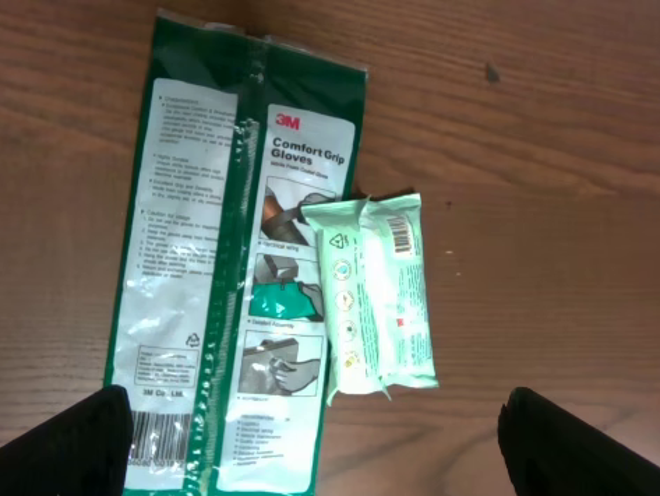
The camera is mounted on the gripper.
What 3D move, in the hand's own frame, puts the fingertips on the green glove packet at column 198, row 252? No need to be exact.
0.07 m to the left, 0.05 m down, 0.17 m forward
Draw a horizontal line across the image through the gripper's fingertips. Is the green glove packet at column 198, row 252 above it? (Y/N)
Y
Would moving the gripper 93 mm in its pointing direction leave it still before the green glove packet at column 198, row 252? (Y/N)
Y
